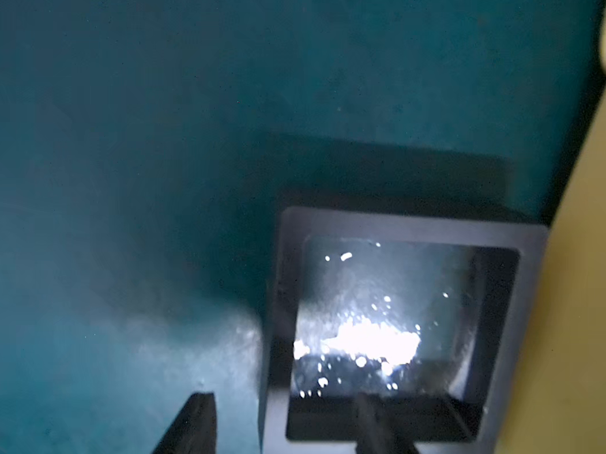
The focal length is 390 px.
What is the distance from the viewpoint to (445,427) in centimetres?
12.2

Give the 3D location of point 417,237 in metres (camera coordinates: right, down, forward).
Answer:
(0.028, 0.002, 0.097)

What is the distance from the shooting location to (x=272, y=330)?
0.100 metres

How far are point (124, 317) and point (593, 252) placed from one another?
0.412 ft

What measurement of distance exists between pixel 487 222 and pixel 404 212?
21 mm

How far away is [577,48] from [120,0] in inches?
4.71

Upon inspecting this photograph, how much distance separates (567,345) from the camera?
104mm

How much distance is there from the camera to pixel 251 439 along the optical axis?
0.426ft

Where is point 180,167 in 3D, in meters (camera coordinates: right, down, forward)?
(-0.033, -0.015, 0.101)

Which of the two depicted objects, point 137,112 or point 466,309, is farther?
point 466,309

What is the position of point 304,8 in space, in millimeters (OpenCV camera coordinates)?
(0, -51, 94)

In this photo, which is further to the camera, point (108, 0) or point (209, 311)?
point (209, 311)

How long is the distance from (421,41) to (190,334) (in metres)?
0.100

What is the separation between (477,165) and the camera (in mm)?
112

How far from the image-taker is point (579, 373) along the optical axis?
0.328 ft

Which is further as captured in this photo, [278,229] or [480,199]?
[480,199]

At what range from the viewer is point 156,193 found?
10.2 cm

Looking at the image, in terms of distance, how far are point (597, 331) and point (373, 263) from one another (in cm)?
5.4

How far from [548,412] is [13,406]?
0.492 feet

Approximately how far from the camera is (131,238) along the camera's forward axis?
0.343 ft

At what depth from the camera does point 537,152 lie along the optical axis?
113 millimetres
